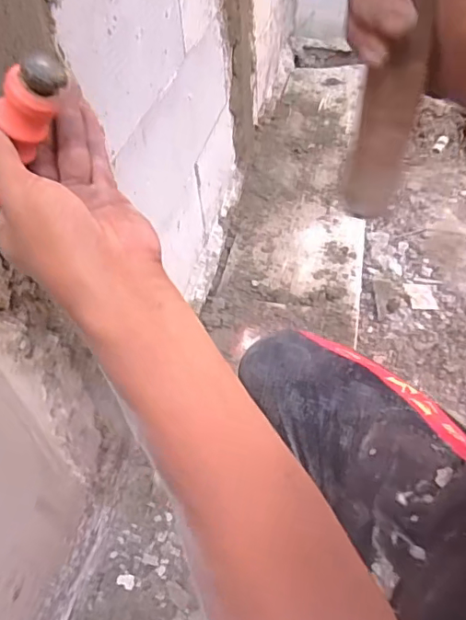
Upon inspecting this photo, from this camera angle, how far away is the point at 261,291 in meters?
1.115

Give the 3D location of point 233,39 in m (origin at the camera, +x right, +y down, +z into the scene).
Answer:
(0.000, -0.612, 1.165)

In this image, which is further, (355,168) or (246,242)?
(246,242)

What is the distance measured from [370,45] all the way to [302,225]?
1024mm

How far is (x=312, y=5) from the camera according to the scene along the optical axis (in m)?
1.834

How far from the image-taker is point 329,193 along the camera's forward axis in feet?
4.384

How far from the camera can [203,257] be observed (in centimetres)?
114.4

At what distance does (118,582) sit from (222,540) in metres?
0.544

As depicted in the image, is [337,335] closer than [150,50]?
No

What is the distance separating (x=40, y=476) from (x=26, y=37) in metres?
0.435

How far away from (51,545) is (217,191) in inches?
32.81

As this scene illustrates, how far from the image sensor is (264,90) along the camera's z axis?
1.597 m

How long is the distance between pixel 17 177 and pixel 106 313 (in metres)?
0.087

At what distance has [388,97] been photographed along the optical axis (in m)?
0.269

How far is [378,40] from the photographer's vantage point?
24.6 centimetres

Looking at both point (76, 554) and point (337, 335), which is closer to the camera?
point (76, 554)

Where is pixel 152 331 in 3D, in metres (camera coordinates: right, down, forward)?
(-0.042, 0.011, 0.270)

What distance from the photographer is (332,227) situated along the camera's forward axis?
126.0 centimetres

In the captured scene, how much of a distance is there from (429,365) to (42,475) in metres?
0.752

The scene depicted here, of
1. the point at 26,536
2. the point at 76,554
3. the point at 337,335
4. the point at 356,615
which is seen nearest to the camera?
the point at 356,615

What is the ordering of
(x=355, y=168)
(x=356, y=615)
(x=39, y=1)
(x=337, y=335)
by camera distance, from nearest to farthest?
(x=356, y=615), (x=355, y=168), (x=39, y=1), (x=337, y=335)

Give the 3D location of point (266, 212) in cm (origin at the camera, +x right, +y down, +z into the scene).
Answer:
(8.2, -24.6, 131.0)

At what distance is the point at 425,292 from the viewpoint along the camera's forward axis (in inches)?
45.89
